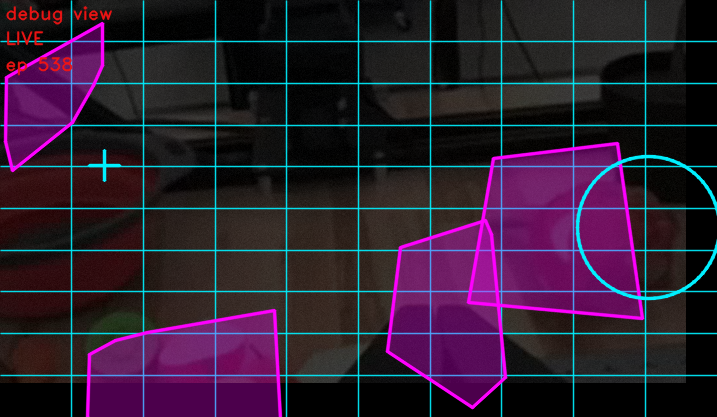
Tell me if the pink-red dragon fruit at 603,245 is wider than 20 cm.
No.
